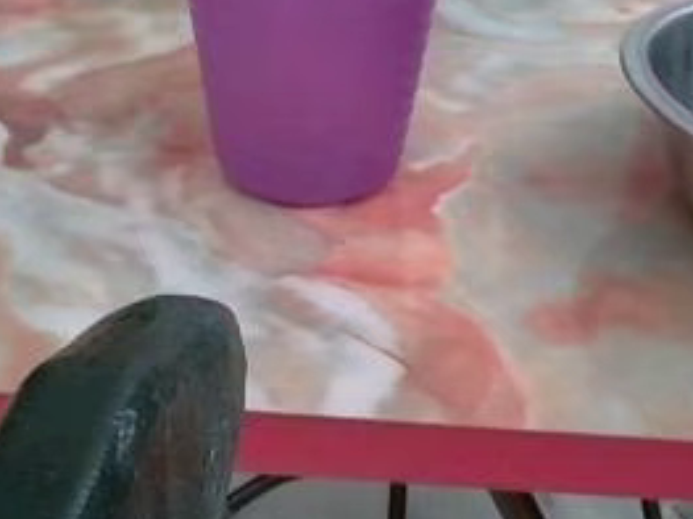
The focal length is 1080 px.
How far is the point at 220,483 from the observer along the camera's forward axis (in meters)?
0.100

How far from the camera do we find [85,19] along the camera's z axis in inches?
17.22

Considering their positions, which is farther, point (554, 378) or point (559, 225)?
point (559, 225)

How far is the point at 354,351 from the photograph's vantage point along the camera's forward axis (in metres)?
0.255

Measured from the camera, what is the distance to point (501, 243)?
30.1cm

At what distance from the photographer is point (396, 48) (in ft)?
0.948

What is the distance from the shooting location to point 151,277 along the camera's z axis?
279 mm

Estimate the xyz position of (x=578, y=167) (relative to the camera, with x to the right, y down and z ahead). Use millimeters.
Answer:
(75, -30, 340)

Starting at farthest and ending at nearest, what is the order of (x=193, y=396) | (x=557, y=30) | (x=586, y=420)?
(x=557, y=30), (x=586, y=420), (x=193, y=396)

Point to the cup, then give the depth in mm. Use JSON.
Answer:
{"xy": [314, 25], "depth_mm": 274}

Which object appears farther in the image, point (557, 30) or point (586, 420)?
point (557, 30)

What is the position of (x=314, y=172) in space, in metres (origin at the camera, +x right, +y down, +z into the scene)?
(-0.009, -0.025, 0.304)

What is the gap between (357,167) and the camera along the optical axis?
1.008ft

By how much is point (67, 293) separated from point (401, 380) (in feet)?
0.289

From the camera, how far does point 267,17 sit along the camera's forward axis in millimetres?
274

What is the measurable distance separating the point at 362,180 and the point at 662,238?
8.9 cm

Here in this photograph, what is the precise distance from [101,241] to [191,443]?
21.7 cm

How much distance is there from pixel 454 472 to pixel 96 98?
0.200m
